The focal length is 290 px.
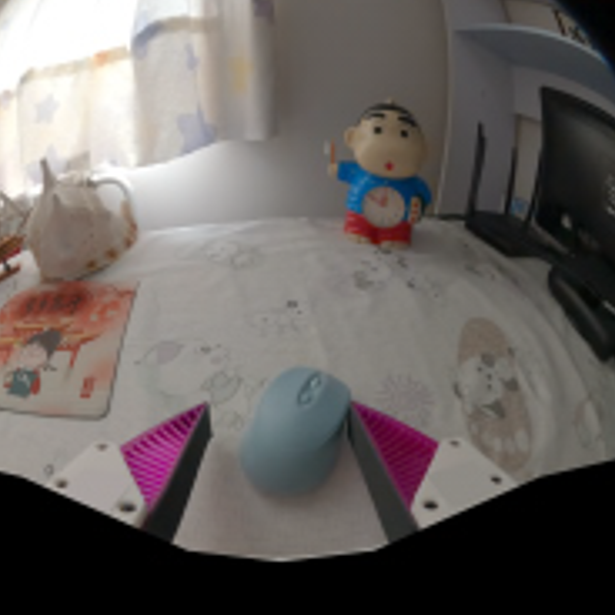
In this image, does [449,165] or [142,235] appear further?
[449,165]

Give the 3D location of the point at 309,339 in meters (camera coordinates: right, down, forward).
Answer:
(0.002, 0.030, 0.277)

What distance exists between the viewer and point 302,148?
0.610m

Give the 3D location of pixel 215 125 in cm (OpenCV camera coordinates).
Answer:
(-19.7, -40.7, 53.8)

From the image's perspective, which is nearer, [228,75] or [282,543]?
[282,543]

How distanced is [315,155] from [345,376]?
0.563 m

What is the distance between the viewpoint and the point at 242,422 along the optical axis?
20.3 centimetres

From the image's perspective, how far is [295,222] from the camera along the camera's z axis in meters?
0.485

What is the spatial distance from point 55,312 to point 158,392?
0.688 feet

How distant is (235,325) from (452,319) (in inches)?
9.51

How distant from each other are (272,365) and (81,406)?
0.178m

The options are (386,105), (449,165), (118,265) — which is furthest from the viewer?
(449,165)

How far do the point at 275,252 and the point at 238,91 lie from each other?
396 mm

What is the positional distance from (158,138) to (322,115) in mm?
366

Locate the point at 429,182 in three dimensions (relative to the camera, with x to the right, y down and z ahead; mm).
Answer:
(339, -334, 695)

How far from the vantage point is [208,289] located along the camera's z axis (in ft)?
1.076

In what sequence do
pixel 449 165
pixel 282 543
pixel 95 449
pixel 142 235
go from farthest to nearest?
pixel 449 165 → pixel 142 235 → pixel 282 543 → pixel 95 449

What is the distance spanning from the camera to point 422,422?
0.210m

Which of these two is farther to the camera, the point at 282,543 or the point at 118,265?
the point at 118,265

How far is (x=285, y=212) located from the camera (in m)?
0.702

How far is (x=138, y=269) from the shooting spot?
1.164 ft

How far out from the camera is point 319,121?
22.64 inches

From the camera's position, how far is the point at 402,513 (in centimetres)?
6.8
